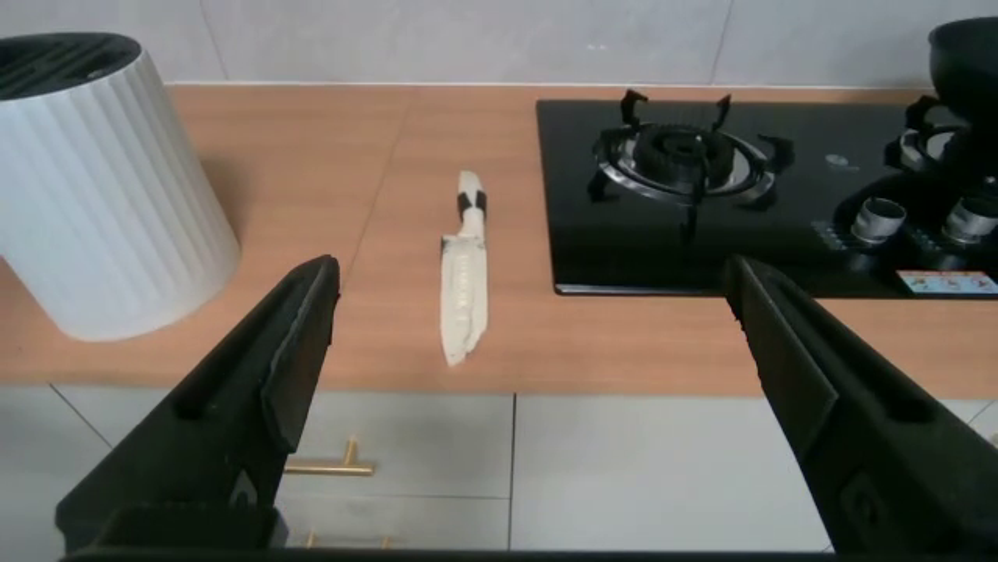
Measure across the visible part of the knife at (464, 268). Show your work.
Actual size ≈ 4.2 cm
Edge pixels: (442, 268), (487, 268)
Size in pixels = 487 - 442 = 45 px
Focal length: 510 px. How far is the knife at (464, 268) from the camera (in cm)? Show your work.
Distance from the camera = focal length * actual size / size in pixels = 510 * 4.2 / 45 = 47.6 cm
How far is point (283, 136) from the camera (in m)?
0.698
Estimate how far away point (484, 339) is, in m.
0.425
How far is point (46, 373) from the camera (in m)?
0.397
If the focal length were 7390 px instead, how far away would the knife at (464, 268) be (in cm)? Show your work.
Distance from the camera = focal length * actual size / size in pixels = 7390 * 4.2 / 45 = 689.7 cm
